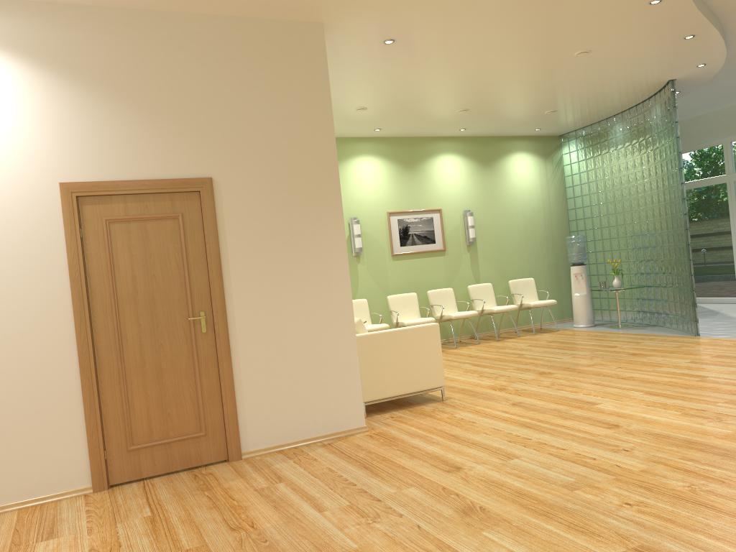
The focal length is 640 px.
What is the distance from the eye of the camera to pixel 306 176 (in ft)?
16.7

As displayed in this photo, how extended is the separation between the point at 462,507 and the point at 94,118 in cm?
350

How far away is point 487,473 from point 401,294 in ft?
19.7

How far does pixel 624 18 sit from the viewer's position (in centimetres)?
581

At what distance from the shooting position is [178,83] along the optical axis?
468 cm

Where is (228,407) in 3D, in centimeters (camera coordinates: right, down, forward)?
(-103, 98, 474)

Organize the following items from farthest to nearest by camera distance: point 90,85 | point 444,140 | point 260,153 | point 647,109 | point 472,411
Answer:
1. point 444,140
2. point 647,109
3. point 472,411
4. point 260,153
5. point 90,85

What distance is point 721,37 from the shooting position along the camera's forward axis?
6662 millimetres

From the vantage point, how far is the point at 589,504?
327cm

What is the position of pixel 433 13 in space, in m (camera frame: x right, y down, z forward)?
(0.54, -2.15, 5.22)

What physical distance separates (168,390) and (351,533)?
198 cm

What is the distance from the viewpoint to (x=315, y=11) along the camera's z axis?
4951 mm

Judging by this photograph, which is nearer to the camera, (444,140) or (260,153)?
(260,153)

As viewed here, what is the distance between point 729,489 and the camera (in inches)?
129

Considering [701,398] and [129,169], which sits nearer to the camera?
[129,169]

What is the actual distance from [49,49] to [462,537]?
402 cm

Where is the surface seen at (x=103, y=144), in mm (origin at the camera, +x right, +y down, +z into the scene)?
(-1844, -916, 4449)

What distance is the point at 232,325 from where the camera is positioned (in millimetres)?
4785

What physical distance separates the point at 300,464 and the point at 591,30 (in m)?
4.74

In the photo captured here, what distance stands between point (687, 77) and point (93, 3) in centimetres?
719

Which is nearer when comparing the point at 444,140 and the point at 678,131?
the point at 678,131

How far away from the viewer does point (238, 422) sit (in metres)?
4.78

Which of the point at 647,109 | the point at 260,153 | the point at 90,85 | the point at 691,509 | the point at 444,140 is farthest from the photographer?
the point at 444,140
